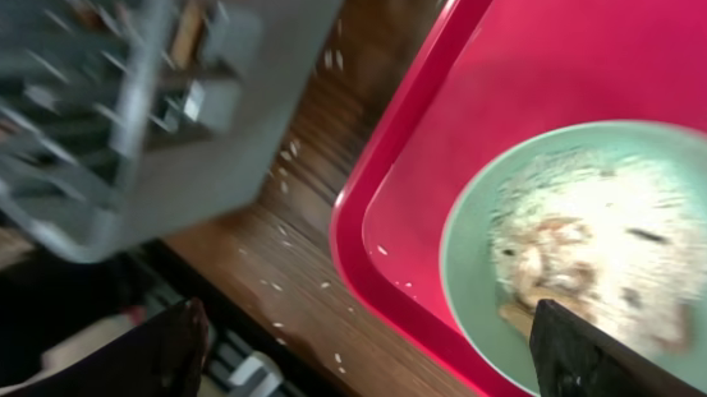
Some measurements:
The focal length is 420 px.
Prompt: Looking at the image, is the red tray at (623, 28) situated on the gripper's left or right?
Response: Right, that's it.

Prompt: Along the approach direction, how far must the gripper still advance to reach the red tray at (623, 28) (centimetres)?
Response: 11.0 cm more.

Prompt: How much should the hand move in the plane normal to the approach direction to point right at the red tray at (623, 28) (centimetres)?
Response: It's 10.6 cm right and 5.2 cm up.

